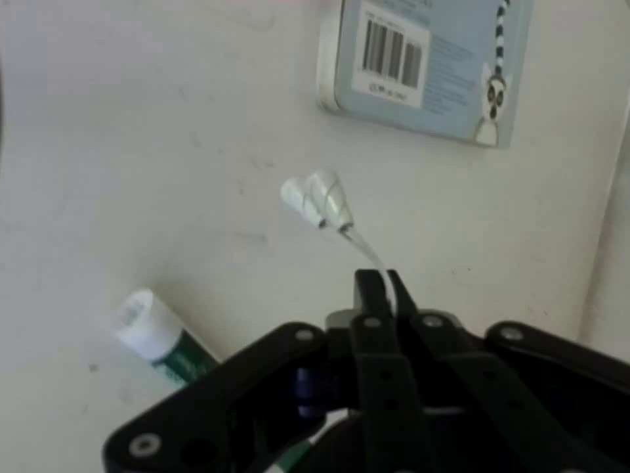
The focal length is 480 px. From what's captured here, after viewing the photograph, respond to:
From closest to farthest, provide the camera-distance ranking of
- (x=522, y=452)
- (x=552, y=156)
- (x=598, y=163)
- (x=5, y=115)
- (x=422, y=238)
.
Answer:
(x=522, y=452) < (x=5, y=115) < (x=422, y=238) < (x=552, y=156) < (x=598, y=163)

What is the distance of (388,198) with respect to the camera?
259 mm

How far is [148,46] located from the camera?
16.1cm

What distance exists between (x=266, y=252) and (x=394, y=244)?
8.9 cm

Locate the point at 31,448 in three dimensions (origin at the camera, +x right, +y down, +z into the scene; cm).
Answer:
(-9.5, 7.1, 15.7)

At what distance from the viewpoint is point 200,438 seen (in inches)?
3.40

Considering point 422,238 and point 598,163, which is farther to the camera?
point 598,163

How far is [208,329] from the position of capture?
0.20m

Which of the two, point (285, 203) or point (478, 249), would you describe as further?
point (478, 249)

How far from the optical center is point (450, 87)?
0.843 feet

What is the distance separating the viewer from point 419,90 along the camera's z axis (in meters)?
0.24

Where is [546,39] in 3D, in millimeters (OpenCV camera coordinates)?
(164, -139, 351)

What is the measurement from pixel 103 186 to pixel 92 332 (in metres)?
0.05

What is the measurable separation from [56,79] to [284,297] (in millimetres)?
127

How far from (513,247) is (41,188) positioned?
32.4 cm

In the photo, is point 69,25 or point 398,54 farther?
point 398,54

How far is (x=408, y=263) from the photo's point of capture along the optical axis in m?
0.28

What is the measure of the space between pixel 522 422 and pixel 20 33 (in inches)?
6.29

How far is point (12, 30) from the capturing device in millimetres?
135

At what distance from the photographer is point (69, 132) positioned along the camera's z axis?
5.87 inches

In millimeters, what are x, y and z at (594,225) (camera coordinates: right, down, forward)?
(268, -10, 478)

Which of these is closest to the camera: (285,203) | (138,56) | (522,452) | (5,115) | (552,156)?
(522,452)

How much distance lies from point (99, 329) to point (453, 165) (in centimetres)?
22.0
